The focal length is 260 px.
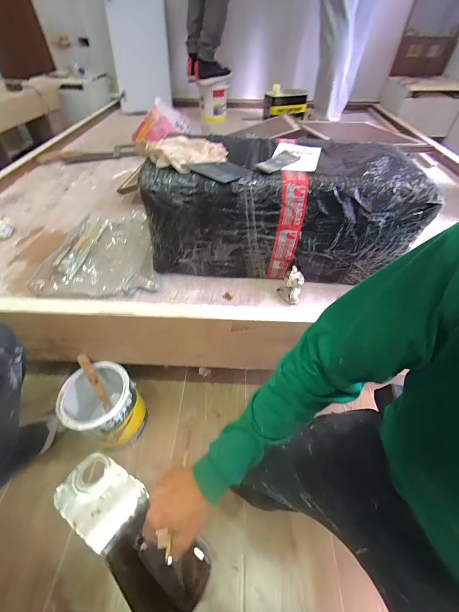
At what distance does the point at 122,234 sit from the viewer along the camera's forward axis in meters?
0.784

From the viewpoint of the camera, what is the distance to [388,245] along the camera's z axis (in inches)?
21.17

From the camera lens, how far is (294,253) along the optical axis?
1.896ft

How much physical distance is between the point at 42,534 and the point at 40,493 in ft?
0.301

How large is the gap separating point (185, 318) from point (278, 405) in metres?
0.252

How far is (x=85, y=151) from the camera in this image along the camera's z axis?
1.294 m

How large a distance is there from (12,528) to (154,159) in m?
0.904

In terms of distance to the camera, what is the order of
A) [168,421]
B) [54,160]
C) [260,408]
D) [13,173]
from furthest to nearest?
1. [54,160]
2. [13,173]
3. [168,421]
4. [260,408]

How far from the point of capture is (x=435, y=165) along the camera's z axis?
1.191m

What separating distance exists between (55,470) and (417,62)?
299.3cm

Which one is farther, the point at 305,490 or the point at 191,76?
the point at 191,76

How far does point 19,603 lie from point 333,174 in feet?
3.589

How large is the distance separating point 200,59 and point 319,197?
1.577 meters

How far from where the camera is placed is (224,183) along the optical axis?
0.494 meters

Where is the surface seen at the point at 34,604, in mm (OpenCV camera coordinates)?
(-407, 622, 539)

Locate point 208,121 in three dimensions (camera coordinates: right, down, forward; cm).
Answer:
(-13.7, -120.6, 169.7)

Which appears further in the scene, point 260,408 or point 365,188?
point 365,188

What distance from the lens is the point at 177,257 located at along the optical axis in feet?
1.989

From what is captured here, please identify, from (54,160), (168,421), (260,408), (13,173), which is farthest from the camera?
(54,160)

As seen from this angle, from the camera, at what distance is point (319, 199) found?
496 mm

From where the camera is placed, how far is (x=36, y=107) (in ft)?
4.499

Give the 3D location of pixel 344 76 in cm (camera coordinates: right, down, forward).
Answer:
(66.2, -131.4, 148.5)

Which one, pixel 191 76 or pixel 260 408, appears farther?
pixel 191 76
